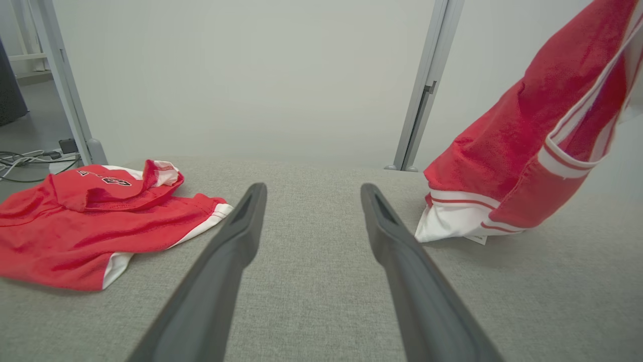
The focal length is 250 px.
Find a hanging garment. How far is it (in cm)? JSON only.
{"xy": [523, 145], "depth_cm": 22.6}
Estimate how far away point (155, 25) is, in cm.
62.2
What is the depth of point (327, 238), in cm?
28.9
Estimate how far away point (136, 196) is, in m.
0.301
